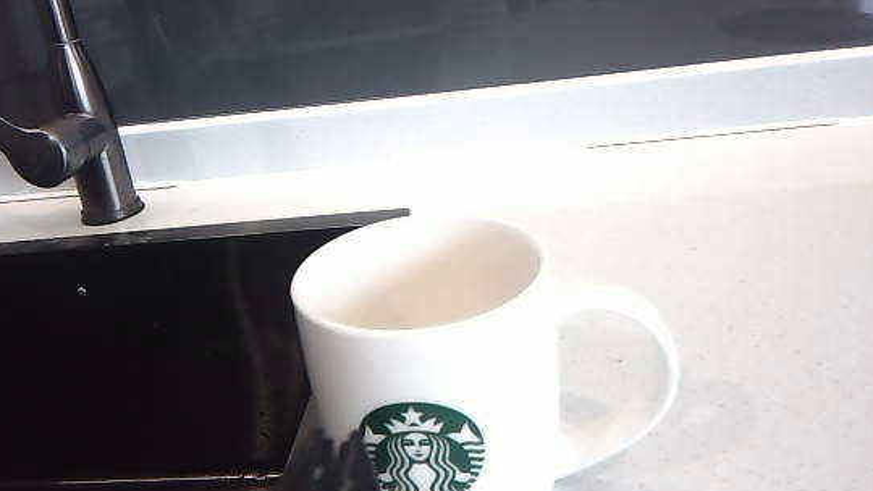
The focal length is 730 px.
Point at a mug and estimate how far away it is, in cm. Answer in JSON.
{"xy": [432, 381], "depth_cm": 20.8}
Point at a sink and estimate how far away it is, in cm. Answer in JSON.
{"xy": [78, 357], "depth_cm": 48.4}
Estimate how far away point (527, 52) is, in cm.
61.7
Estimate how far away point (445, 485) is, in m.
0.22
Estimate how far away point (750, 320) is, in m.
0.35
